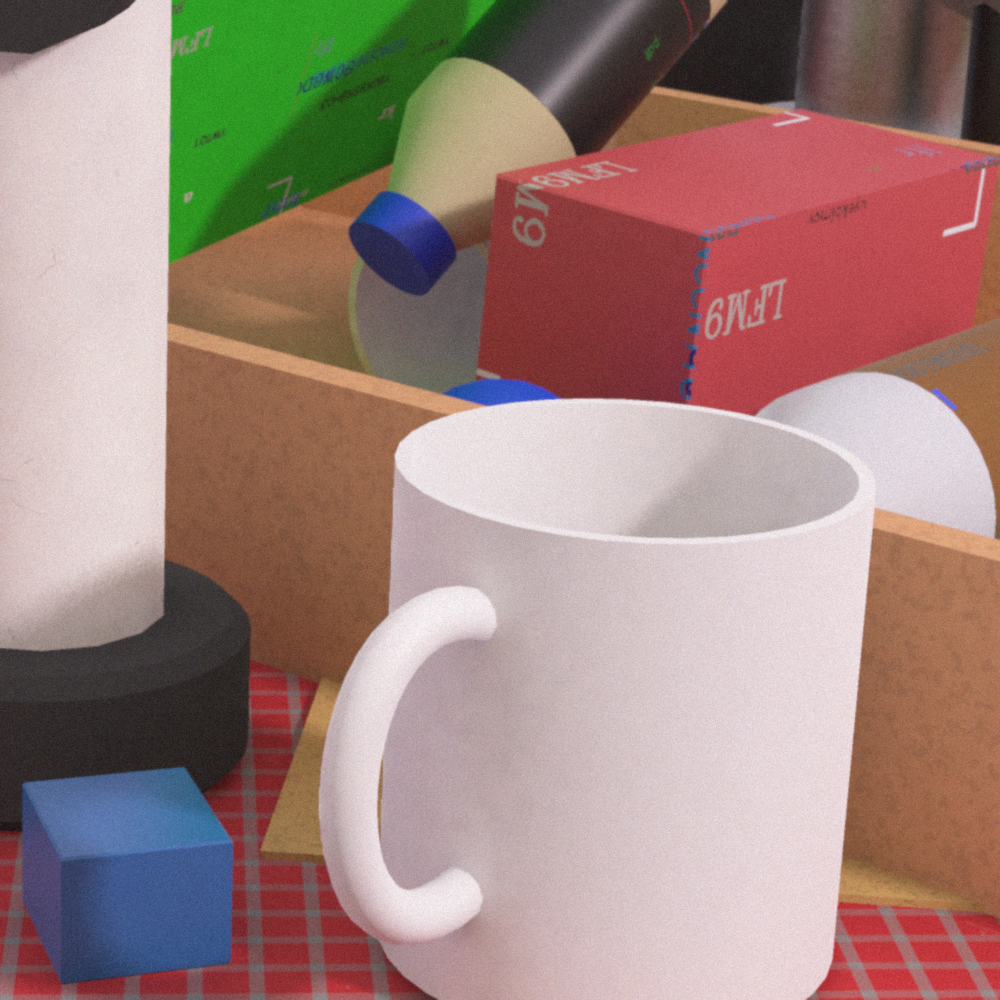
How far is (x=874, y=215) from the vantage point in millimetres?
811

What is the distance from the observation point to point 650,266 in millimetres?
757

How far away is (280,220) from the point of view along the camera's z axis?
45.52 inches

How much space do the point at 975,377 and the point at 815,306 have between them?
0.270 ft

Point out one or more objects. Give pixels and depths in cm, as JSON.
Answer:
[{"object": "box", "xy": [732, 261], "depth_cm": 75.6}, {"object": "block", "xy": [126, 874], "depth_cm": 53.6}]

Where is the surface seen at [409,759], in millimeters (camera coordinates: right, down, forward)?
(-17, 48, 532)

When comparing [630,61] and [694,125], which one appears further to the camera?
[694,125]

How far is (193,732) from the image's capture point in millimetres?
610

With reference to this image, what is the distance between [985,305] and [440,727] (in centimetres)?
52.0

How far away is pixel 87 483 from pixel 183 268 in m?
0.481

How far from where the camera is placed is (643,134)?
42.11 inches

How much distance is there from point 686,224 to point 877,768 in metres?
0.204

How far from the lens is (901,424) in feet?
2.273

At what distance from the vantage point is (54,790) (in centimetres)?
55.9

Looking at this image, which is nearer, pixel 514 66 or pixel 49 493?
pixel 49 493

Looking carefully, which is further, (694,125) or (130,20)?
(694,125)

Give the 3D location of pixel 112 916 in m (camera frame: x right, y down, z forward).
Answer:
(-0.073, 0.078, 0.537)

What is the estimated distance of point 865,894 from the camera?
58.8cm
